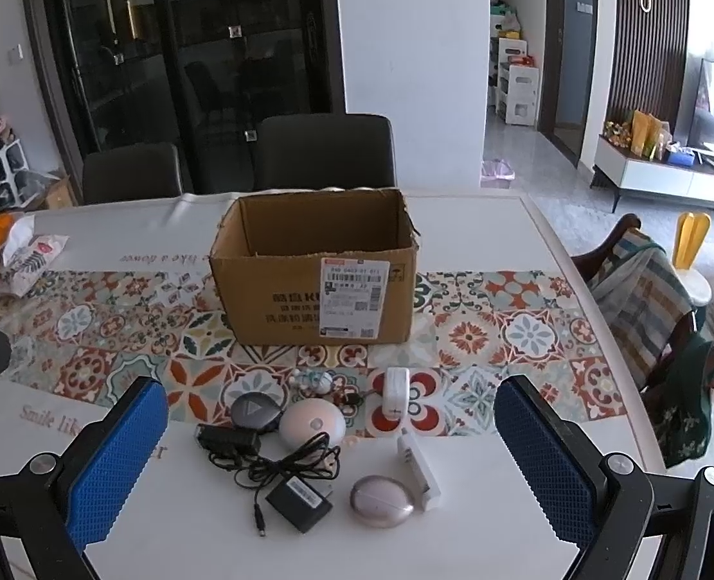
Input: How far back from the lens is the spot at 480,155 (m)? Number only.
Output: 1.64
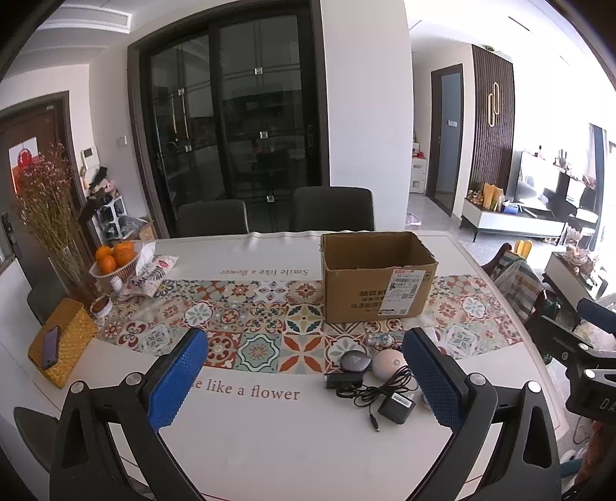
Input: How far back from the lens is the spot at 196,187 (m)? Number only.
Output: 1.81
